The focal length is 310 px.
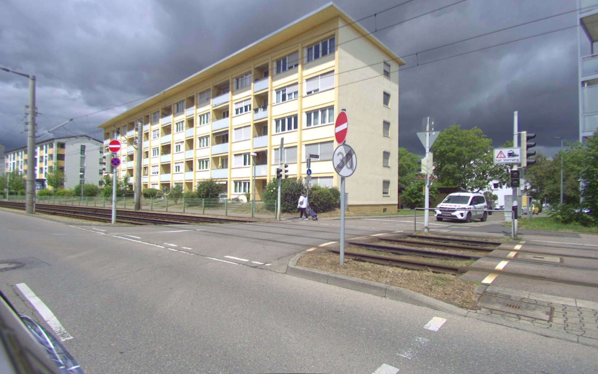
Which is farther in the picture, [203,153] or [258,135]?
[203,153]

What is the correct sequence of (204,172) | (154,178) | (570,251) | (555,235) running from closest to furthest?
(570,251) < (555,235) < (204,172) < (154,178)

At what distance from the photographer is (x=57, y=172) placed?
6520 centimetres

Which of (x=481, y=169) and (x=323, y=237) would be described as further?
(x=481, y=169)

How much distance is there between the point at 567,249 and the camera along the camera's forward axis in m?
8.02

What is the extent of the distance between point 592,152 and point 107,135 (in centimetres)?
7319

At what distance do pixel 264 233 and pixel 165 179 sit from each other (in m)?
35.9

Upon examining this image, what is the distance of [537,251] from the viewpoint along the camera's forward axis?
7.67 metres

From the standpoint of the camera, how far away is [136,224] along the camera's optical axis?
14802 mm

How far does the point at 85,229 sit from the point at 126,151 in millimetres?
47205

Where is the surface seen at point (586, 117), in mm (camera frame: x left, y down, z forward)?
(-13805, -3132, 14694)

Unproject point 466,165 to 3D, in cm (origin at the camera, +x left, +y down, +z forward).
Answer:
(-2744, -315, 4967)

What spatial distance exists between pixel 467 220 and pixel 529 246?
10.2 meters

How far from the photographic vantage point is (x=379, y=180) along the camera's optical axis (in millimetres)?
27055

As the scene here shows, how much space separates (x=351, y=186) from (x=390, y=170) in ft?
21.7

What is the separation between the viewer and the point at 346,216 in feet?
66.5

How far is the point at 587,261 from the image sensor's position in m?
6.50

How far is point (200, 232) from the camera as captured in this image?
1116cm

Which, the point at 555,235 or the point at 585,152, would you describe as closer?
the point at 555,235

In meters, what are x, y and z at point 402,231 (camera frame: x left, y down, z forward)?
(-4.19, 1.72, 12.05)

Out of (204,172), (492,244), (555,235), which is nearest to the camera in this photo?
(492,244)

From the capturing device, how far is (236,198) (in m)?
31.6

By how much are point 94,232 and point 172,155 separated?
105ft
